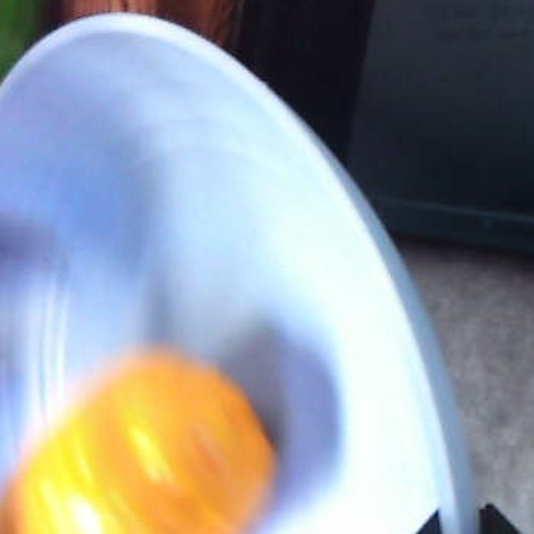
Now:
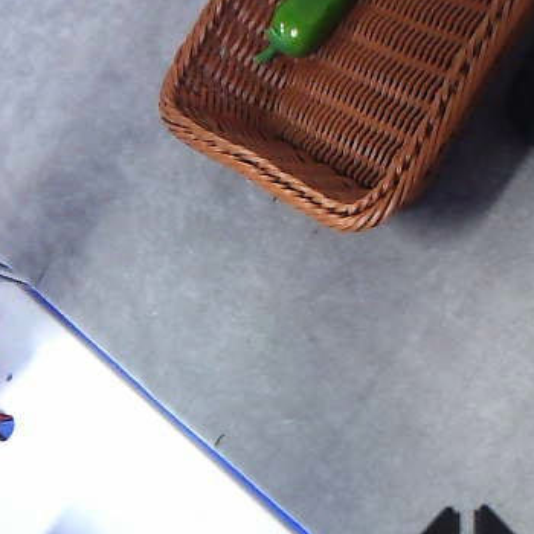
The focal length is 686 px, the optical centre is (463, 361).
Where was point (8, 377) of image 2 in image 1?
out of view
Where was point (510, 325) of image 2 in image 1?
hidden
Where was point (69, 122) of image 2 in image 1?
out of view
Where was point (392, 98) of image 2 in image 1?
hidden
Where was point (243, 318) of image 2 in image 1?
out of view
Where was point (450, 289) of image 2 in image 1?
hidden
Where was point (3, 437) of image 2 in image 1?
out of view
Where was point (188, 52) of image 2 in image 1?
out of view
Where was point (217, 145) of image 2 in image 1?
out of view
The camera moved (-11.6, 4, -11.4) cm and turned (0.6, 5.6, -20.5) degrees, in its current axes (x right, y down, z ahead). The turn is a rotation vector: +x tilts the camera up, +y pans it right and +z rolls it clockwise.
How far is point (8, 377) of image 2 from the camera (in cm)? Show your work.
In image 1: out of view, so can't triangulate
Depth by eye ~ 50.8 cm
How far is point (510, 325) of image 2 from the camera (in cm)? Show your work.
In image 1: hidden, so can't triangulate
Depth by eye ~ 36.5 cm
